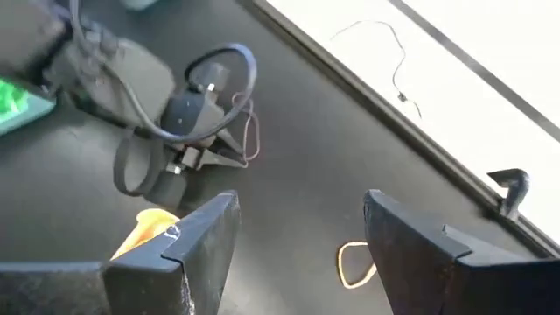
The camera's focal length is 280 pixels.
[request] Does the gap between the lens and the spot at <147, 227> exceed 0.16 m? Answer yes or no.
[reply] Yes
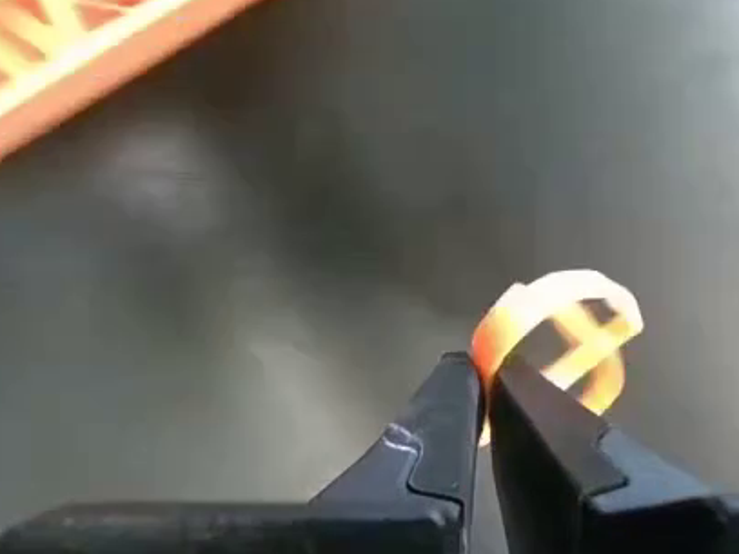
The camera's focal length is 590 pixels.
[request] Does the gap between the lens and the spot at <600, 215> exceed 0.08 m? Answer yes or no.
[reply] Yes
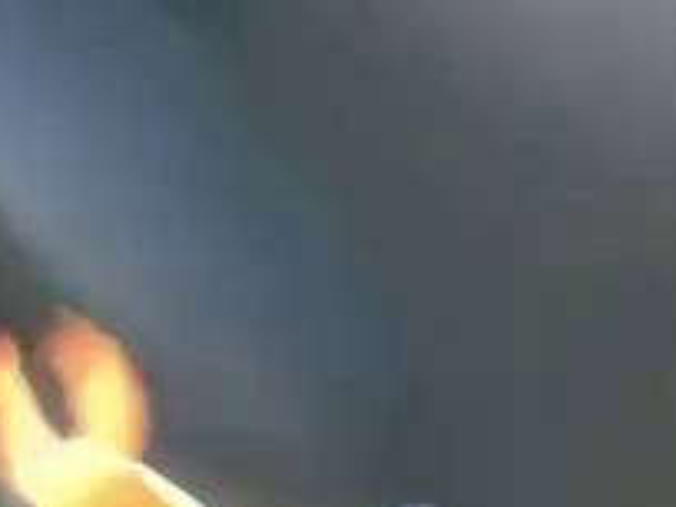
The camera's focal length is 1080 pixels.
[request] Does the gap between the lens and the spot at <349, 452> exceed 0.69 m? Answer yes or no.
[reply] No
